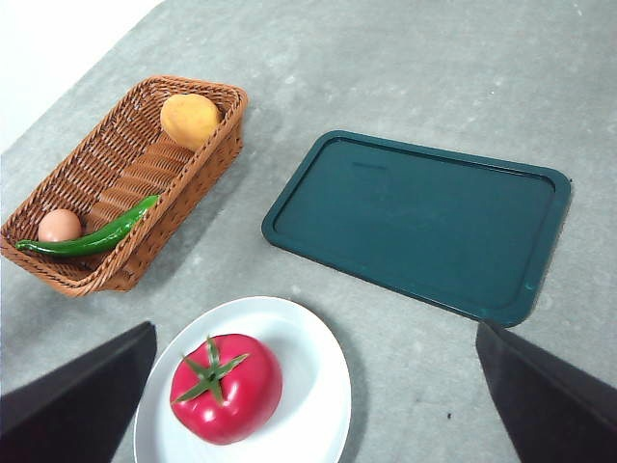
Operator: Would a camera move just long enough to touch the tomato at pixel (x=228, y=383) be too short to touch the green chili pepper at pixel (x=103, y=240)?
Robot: yes
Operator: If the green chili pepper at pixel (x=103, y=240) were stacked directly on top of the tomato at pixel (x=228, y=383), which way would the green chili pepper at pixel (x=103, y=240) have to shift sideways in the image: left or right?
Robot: right
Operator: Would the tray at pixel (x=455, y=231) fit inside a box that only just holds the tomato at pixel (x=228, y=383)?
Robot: no
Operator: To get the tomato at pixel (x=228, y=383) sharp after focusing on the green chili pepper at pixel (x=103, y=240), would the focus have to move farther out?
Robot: no
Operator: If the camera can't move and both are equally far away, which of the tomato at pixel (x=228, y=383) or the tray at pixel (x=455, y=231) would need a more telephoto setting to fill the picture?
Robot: the tomato
